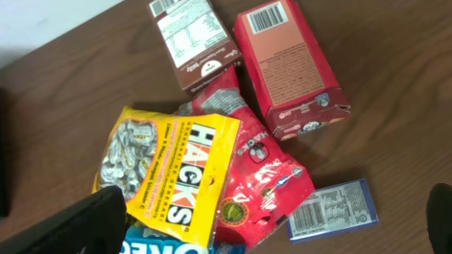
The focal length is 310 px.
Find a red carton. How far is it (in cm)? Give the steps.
Location: (300, 97)
Edge pixels: (252, 83), (323, 53)
Apparent size = √((323 − 252)² + (83 − 53)²) = 77 px
Actual size ≈ 7.9 cm
Distance from the camera = focal length × actual size ÷ apparent size = 310 × 7.9 ÷ 77 = 31.8 cm
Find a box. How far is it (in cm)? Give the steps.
Location: (202, 50)
Edge pixels: (168, 49), (219, 19)
Apparent size = √((219 − 168)² + (49 − 19)²) = 59 px
Actual size ≈ 7.1 cm
Distance from the camera = focal length × actual size ÷ apparent size = 310 × 7.1 ÷ 59 = 37.3 cm
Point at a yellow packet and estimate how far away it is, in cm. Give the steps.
Location: (169, 150)
Edge pixels: (148, 227), (176, 116)
Apparent size = √((176 − 148)² + (227 − 116)²) = 114 px
Actual size ≈ 10.0 cm
Distance from the camera = focal length × actual size ÷ apparent size = 310 × 10.0 ÷ 114 = 27.2 cm
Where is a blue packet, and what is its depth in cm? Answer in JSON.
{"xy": [154, 251], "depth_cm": 26.6}
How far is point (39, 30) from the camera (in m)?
0.46
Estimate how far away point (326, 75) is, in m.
0.30
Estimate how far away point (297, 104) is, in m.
0.29
